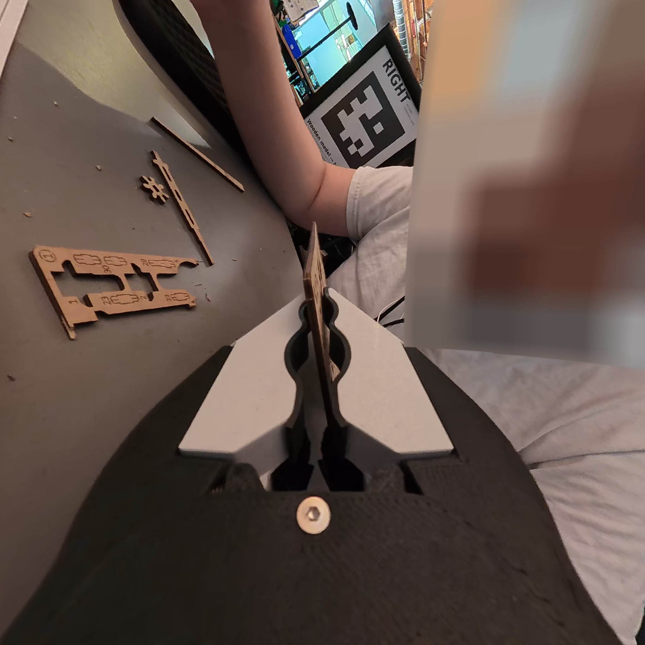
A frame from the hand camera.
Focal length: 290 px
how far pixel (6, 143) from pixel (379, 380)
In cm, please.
16.2 cm or so.
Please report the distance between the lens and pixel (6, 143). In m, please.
That's 0.106 m.
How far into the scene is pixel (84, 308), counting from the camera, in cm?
10.4 cm or so.
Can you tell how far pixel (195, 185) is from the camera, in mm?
I'd estimate 217 mm.
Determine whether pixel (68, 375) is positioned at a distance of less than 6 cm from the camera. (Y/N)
N
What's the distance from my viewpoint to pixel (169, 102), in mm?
About 235 mm.
